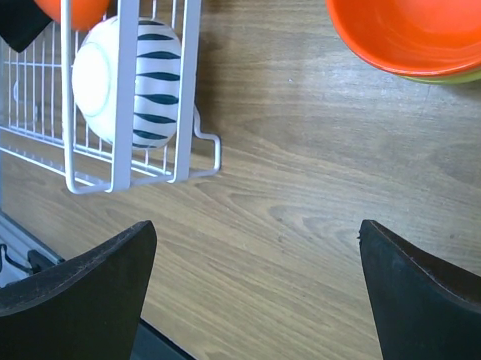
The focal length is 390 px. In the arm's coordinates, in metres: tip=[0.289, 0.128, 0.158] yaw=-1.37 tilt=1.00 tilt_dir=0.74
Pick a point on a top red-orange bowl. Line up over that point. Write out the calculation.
Top red-orange bowl: at (421, 5)
Going straight down, the gripper lands at: (396, 194)
Offset right in the image ≈ 0.033 m
Offset up in the image ≈ 0.100 m
Image right, in the arm's axes = (cos(yaw), sin(yaw)) = (cos(-1.37), sin(-1.37)) = (0.199, -0.980)
Image up, in the arm's axes = (-sin(yaw), cos(yaw)) = (0.980, 0.199)
Move = offset right × image right + offset up × image up = 0.033 × (0.199, -0.980) + 0.100 × (0.980, 0.199) = (0.105, -0.012) m
Goal = tip + move = (0.289, 0.128) + (0.105, -0.012) = (0.394, 0.116) m
Distance to move = √(0.105² + (-0.012)²) = 0.106 m
Lined up already (within 0.02 m)? 0.106 ≥ 0.02, so no
